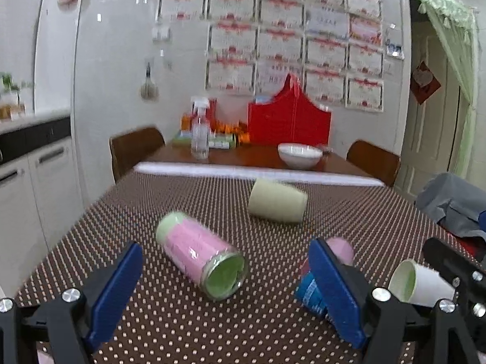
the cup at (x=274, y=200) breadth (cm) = 7.1
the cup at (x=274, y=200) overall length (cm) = 10.6
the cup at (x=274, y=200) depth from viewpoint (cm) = 47.2
